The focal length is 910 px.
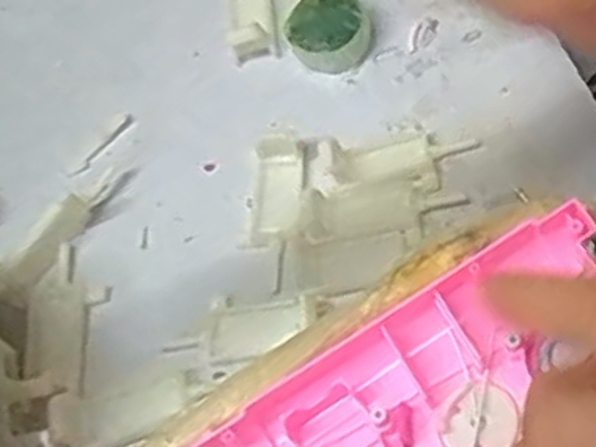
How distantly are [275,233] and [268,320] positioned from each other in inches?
1.28

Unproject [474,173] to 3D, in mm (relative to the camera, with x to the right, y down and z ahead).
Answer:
(67, -18, 345)

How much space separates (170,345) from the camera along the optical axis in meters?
0.347

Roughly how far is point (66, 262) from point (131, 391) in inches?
2.39

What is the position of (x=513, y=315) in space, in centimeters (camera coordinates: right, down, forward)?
(5.6, 2.4, 23.4)

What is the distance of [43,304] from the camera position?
0.367m

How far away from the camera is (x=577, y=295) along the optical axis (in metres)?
0.224

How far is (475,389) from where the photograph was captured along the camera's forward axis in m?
0.280

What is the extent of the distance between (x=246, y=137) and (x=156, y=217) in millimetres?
44

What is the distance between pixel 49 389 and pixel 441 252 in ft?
0.455

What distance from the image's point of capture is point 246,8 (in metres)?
0.405

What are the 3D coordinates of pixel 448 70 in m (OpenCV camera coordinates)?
(0.061, -0.062, 0.368)

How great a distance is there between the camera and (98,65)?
412mm

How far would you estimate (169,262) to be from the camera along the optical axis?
1.194ft

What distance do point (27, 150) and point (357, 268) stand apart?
148 millimetres

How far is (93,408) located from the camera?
33.9 cm

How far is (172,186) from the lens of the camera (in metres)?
0.378

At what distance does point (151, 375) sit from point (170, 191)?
0.072m
